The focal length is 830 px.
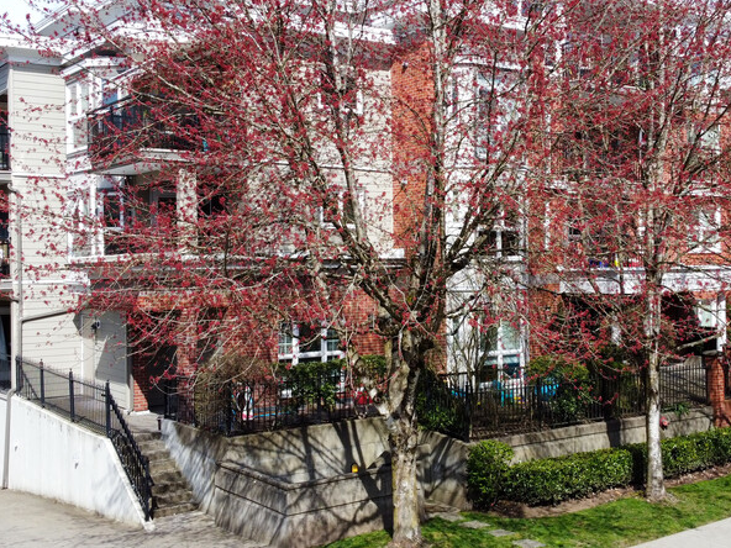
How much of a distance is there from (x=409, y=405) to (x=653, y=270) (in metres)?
5.12

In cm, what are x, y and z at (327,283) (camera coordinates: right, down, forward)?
(-51, 13, 1167)

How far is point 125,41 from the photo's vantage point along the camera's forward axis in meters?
11.5

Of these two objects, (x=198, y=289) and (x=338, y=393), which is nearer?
(x=198, y=289)

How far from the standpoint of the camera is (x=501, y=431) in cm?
1548

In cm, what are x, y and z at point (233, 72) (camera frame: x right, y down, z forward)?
(-169, -261, 1087)

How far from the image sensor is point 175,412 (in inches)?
688

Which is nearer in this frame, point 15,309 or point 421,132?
point 421,132

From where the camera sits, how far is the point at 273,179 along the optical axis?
11.2m

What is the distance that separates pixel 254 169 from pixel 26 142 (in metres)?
14.7

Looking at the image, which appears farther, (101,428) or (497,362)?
(497,362)

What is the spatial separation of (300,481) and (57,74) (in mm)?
14973

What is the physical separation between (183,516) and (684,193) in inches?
406

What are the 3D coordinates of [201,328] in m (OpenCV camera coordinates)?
(-2.39, 0.80, 12.53)

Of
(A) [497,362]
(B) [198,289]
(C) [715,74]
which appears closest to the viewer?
(B) [198,289]

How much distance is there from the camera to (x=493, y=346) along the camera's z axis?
64.7 feet

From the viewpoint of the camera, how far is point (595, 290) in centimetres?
1401

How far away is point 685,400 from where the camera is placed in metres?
18.4

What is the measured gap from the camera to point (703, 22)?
45.1 feet

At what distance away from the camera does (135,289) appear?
12193 mm

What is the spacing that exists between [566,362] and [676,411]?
4517 millimetres

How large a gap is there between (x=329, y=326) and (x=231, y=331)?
4.53ft

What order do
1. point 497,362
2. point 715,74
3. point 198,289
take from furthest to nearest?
1. point 497,362
2. point 715,74
3. point 198,289
